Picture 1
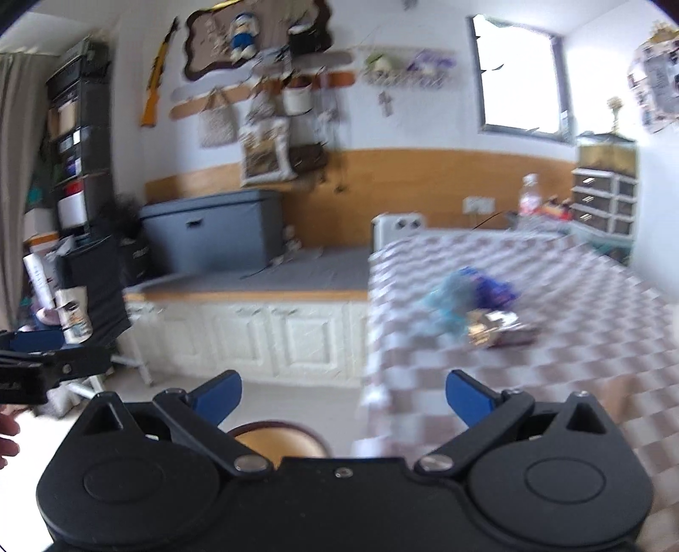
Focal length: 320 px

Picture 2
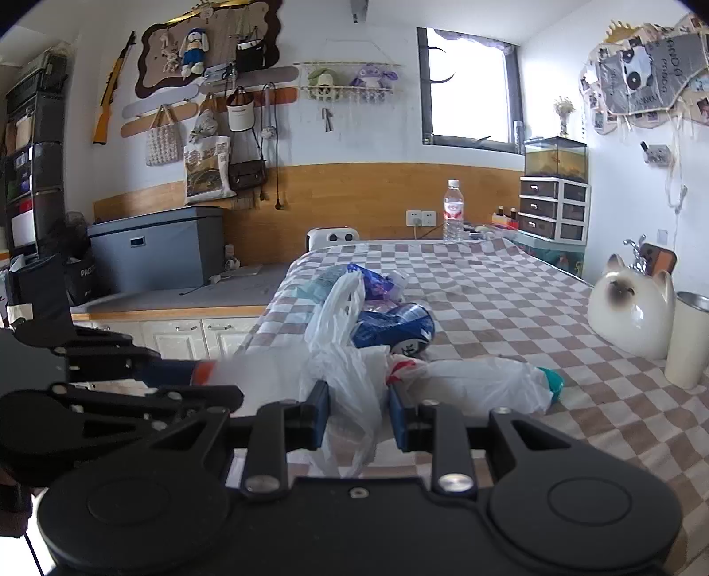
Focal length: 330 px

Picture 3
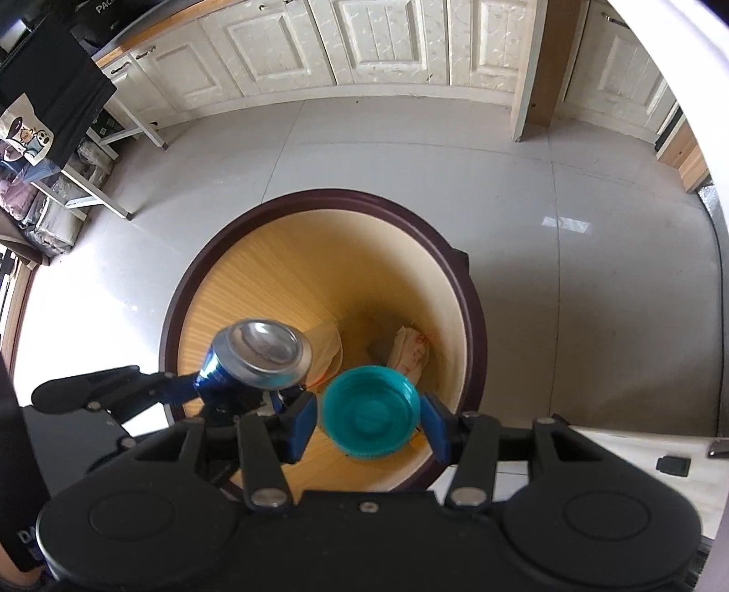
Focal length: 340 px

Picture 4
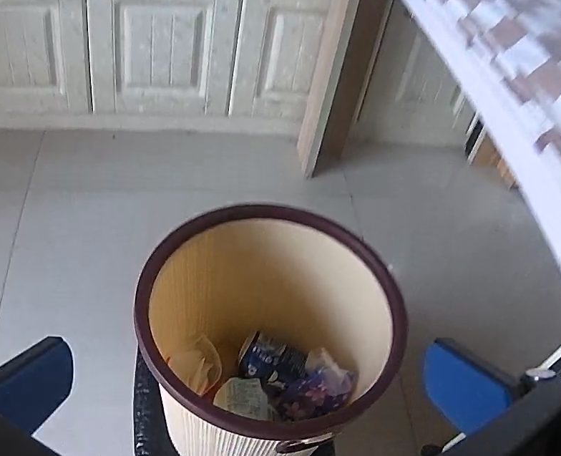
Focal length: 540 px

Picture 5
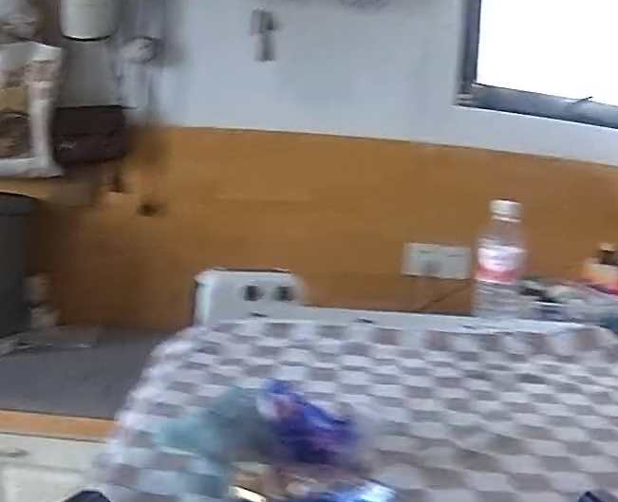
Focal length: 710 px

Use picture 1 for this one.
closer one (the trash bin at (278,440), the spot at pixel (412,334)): The spot at pixel (412,334).
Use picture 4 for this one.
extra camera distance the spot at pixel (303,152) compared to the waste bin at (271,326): 665 mm.
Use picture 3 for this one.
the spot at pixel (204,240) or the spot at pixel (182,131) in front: The spot at pixel (204,240).
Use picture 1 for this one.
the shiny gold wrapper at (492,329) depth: 371 mm.
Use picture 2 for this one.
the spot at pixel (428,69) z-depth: 1495 mm.
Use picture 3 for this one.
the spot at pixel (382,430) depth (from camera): 130 mm.
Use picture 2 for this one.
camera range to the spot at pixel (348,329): 158 mm.
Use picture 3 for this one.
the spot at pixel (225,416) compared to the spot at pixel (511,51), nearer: The spot at pixel (225,416).
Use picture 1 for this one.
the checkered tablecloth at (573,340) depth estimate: 365 mm.
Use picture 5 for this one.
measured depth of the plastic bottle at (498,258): 999 mm.
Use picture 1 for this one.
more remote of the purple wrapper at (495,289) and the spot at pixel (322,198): The spot at pixel (322,198).
